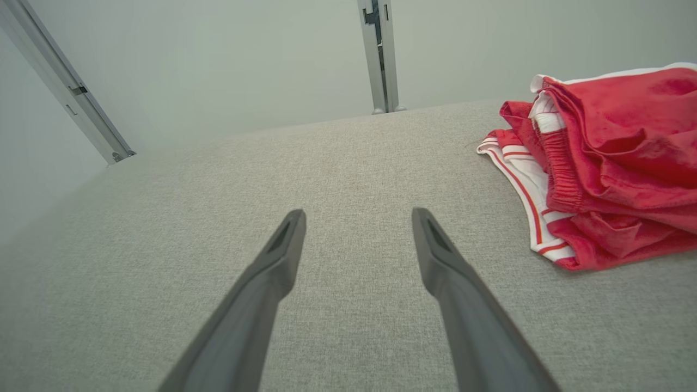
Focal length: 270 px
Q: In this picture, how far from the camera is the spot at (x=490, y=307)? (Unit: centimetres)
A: Around 6.5 centimetres
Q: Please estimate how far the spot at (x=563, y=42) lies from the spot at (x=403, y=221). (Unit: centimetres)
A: Around 75.6 centimetres
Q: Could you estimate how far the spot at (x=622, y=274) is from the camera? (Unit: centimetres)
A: Around 17.5 centimetres
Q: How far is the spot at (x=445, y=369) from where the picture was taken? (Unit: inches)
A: Around 6.4 inches
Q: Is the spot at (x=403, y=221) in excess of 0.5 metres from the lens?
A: Nope
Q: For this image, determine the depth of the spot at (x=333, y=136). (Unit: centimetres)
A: Around 41.8 centimetres
